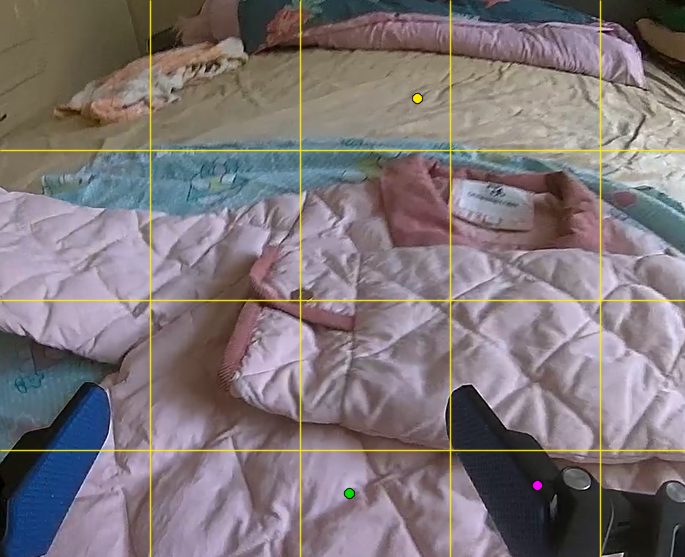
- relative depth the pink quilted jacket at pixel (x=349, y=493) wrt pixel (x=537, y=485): 5.3in.
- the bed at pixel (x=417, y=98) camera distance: 28.2in.
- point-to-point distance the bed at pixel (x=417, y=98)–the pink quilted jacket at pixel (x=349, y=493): 27.2in.
